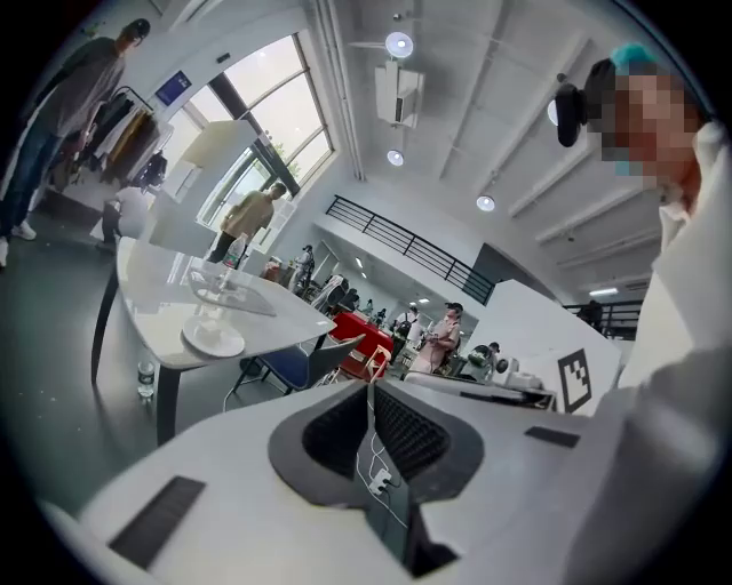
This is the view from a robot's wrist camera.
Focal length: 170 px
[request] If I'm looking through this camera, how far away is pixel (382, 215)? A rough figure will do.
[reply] It's about 5.4 m away.
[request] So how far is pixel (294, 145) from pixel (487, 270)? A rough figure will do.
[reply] Around 6.7 m, point to point.
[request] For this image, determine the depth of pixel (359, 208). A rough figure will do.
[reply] That's 5.4 m.
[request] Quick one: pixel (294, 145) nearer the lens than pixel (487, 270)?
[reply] yes
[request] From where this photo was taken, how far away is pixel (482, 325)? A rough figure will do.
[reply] Pixel (482, 325) sits about 4.4 m away.
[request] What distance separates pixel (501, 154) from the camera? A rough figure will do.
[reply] Roughly 3.1 m from the viewpoint.
